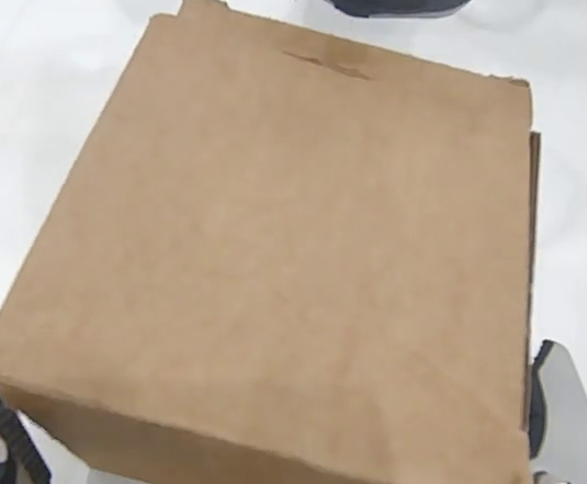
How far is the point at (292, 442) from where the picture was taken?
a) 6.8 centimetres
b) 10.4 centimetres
a) 6.8 centimetres
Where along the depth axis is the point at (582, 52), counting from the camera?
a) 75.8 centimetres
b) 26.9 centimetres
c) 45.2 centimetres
b) 26.9 centimetres
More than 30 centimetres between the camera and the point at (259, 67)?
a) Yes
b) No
b) No
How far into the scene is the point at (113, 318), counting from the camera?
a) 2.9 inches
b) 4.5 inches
a) 2.9 inches
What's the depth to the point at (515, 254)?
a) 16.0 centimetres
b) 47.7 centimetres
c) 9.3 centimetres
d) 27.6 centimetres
c) 9.3 centimetres
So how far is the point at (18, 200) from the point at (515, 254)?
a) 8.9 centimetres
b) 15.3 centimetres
b) 15.3 centimetres
